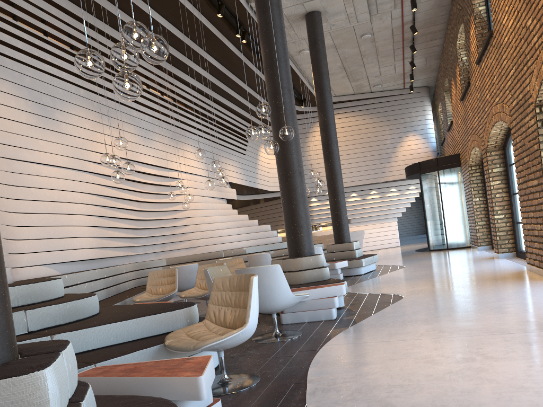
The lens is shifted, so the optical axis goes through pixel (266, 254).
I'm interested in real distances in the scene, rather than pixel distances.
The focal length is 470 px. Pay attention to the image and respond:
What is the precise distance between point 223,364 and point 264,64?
4666 mm

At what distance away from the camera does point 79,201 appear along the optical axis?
24.3 ft

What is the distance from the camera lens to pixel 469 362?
3.14 m

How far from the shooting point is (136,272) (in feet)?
33.7

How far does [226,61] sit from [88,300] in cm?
989

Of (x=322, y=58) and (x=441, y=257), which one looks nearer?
(x=322, y=58)

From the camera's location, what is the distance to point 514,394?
2.50 meters

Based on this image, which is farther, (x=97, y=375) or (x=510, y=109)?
(x=510, y=109)

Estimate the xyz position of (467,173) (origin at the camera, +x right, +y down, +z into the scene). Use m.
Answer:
(5.39, -2.17, 12.51)

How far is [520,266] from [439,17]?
7.69m

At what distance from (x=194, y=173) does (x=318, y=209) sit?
27.9 feet

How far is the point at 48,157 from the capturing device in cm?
683

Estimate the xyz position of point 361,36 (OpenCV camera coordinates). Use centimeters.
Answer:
(258, -589, 1263)

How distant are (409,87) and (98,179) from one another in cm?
1402

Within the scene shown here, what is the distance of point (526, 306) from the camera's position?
15.3 ft

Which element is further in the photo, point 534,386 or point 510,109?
point 510,109

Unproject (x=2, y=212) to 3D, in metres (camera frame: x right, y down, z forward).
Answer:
(-3.26, -0.52, 5.79)

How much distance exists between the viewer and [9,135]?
20.3 ft

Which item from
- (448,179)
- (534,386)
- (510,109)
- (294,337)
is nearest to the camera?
(534,386)

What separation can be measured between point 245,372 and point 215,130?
10778 mm

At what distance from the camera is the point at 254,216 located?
21.5 m

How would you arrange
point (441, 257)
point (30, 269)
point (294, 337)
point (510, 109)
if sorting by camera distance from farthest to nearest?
point (441, 257), point (510, 109), point (30, 269), point (294, 337)

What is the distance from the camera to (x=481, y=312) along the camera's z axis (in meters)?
4.65
